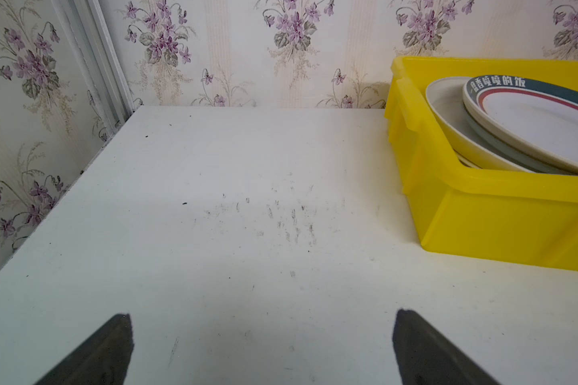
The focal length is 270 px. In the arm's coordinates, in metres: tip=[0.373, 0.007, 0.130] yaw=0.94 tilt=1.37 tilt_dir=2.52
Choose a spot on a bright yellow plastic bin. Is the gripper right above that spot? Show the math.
Bright yellow plastic bin: pixel (570, 222)
Going straight down, the gripper lands: below the image
Gap right in the image ≈ 0.221 m
Gap up in the image ≈ 0.088 m
Image right, in the arm's axes = (cos(yaw), sin(yaw)) = (cos(0.94), sin(0.94)) = (0.590, 0.808)
Image up, in the arm's axes = (-sin(yaw), cos(yaw)) = (-0.808, 0.590)
Move = gap right × image right + gap up × image up = 0.221 × (0.590, 0.808) + 0.088 × (-0.808, 0.590) = (0.059, 0.230) m
New position = tip + move = (0.373, 0.007) + (0.059, 0.230) = (0.432, 0.237) m
Distance to move = √(0.059² + 0.230²) = 0.237 m
Lined up (within 0.02 m)? 0.237 ≥ 0.02, so no
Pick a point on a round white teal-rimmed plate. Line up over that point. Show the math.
Round white teal-rimmed plate: pixel (568, 129)
Going straight down, the gripper lands: below the image
Gap right in the image ≈ 0.327 m
Gap up in the image ≈ 0.209 m
Image right, in the arm's axes = (cos(yaw), sin(yaw)) = (cos(0.94), sin(0.94)) = (0.590, 0.808)
Image up, in the arm's axes = (-sin(yaw), cos(yaw)) = (-0.808, 0.590)
Move = gap right × image right + gap up × image up = 0.327 × (0.590, 0.808) + 0.209 × (-0.808, 0.590) = (0.024, 0.388) m
New position = tip + move = (0.373, 0.007) + (0.024, 0.388) = (0.397, 0.395) m
Distance to move = √(0.024² + 0.388²) = 0.389 m
Lined up before moving (within 0.02 m)? 0.389 ≥ 0.02, so no
